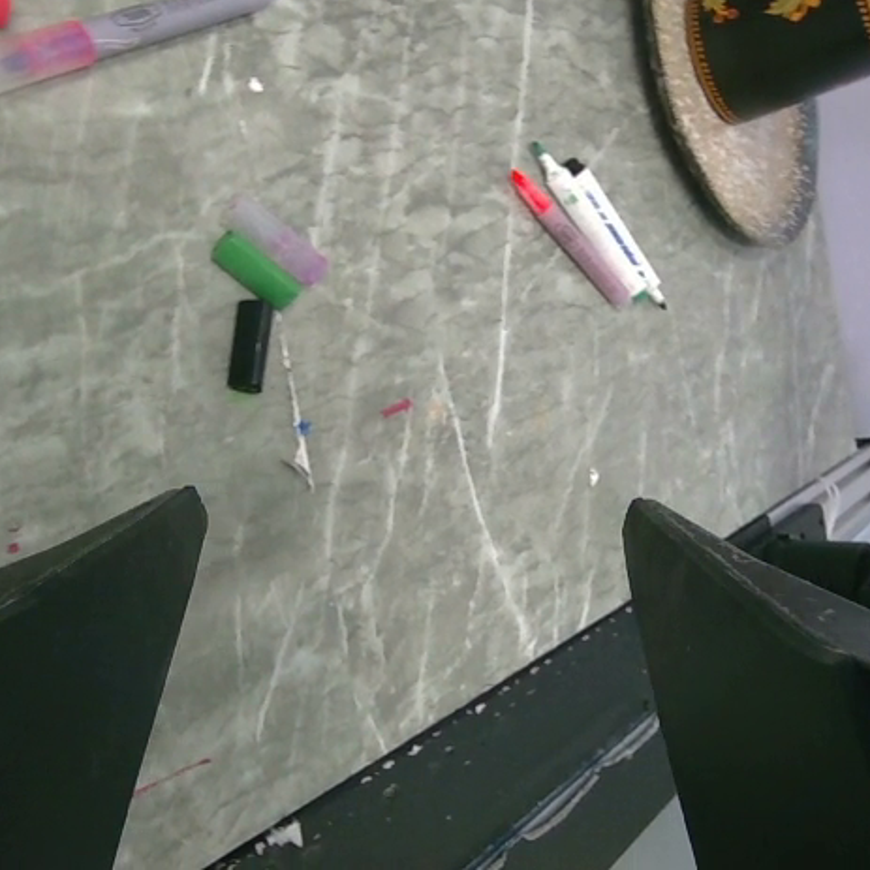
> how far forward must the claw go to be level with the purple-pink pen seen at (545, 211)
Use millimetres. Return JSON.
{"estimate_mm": 233}
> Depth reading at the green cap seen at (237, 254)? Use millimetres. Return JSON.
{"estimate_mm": 246}
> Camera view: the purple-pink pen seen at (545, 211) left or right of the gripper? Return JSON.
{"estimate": "right"}
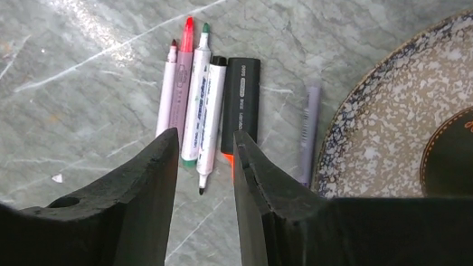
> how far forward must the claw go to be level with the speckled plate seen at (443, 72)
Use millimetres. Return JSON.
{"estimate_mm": 94}
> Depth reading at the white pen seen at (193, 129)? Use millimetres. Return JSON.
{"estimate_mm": 273}
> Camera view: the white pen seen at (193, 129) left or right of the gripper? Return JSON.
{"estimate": "left"}
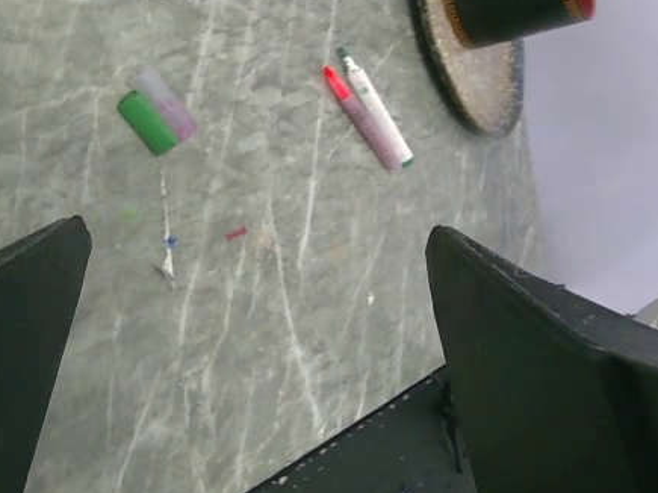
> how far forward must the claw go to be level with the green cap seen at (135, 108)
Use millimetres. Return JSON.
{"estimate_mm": 107}
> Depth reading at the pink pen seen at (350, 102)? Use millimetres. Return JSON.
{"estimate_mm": 411}
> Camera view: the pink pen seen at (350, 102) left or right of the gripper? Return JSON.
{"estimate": "right"}
